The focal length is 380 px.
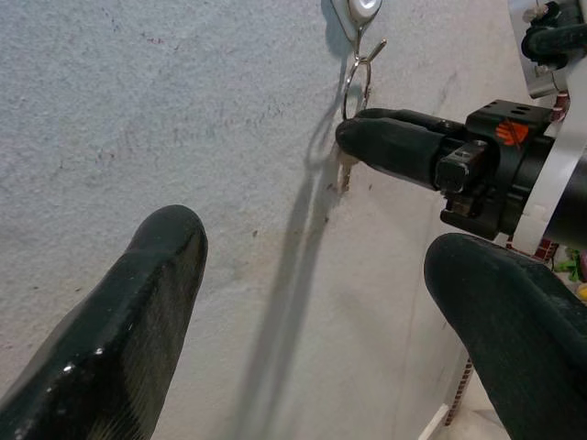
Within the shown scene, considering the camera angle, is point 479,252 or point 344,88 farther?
point 344,88

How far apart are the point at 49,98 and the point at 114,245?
62 millimetres

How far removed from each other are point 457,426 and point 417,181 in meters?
0.94

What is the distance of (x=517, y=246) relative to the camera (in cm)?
17.3

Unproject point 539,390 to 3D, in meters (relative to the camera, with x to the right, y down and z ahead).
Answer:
(0.042, 0.030, 0.064)

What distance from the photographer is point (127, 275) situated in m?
0.07

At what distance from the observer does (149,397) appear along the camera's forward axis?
0.07 meters

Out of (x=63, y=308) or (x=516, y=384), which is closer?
(x=516, y=384)

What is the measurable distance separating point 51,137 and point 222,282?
11.6cm

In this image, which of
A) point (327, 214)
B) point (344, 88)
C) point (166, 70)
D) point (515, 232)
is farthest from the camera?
point (327, 214)

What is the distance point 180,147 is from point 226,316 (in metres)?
0.11

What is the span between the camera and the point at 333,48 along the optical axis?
0.21 metres

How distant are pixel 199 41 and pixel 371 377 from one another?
0.41 m

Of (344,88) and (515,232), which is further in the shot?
(344,88)

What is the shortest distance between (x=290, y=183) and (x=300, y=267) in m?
0.07

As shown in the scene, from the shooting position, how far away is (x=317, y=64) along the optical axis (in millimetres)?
208

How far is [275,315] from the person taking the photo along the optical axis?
0.871ft

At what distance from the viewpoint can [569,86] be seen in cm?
16.0

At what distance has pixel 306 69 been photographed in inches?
8.02

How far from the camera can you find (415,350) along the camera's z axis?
1.767 feet

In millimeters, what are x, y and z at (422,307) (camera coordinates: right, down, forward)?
(167, 121, 491)

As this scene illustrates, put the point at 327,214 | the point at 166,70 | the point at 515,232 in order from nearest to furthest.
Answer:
the point at 166,70, the point at 515,232, the point at 327,214

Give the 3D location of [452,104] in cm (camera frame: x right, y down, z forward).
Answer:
(14.6, -10.3, 34.7)
